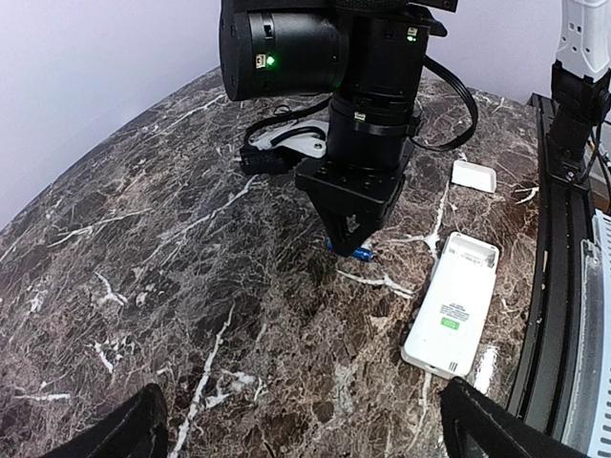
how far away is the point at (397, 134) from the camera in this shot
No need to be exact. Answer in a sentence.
The point at (397, 134) appears at a camera distance of 20 cm.

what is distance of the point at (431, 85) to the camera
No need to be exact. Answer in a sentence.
As far as I can tell, the point at (431, 85) is 54 cm from the camera.

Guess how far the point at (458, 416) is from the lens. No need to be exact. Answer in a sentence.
The distance between the lens and the point at (458, 416) is 8 cm.

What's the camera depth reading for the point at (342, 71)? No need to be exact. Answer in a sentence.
Measured from the camera, the point at (342, 71) is 16 cm away.

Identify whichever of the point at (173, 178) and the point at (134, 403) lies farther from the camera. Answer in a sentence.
Comparing the point at (134, 403) and the point at (173, 178), the more distant object is the point at (173, 178).

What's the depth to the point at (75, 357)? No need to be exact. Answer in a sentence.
Along the camera's viewing axis, the point at (75, 357) is 25 cm out.

